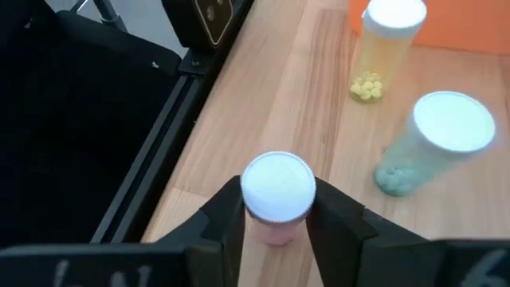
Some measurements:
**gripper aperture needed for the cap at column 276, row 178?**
2.5 cm

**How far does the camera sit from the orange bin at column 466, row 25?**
16.2 cm

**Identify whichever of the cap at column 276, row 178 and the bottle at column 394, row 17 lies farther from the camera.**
The bottle

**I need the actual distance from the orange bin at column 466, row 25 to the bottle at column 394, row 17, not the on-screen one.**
8.3 cm

